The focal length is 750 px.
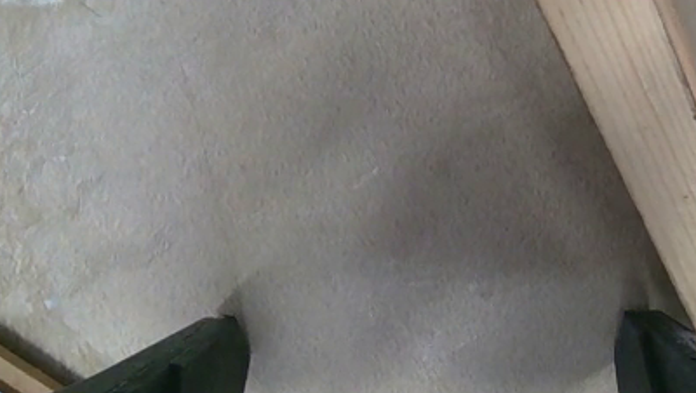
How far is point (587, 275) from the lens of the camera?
0.140 m

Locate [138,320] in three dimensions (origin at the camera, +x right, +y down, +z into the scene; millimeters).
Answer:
(-41, 25, 158)

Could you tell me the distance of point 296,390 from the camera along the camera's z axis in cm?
16.0

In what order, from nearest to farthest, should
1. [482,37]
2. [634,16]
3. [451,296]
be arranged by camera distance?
[634,16] < [482,37] < [451,296]

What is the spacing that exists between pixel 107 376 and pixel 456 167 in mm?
65

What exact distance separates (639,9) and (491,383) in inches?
3.32

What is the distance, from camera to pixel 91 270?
6.05 inches

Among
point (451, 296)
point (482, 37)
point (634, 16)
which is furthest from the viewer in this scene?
point (451, 296)

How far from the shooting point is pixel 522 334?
14.8 cm

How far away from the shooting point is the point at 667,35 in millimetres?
104

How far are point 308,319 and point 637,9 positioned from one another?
0.284 ft

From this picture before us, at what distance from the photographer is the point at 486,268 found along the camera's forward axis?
142 millimetres

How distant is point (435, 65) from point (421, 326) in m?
0.053

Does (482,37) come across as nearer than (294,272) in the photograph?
Yes

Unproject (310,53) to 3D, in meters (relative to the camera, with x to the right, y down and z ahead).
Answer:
(-0.006, -0.024, 0.130)

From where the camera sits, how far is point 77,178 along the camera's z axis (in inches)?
5.73

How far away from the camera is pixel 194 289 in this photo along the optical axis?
0.153m

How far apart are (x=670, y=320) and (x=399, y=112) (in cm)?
6.2

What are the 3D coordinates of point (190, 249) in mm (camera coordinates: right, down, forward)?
(-29, 10, 149)

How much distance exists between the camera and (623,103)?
108mm

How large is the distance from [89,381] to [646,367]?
0.091 meters

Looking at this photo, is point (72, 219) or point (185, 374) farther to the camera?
point (72, 219)
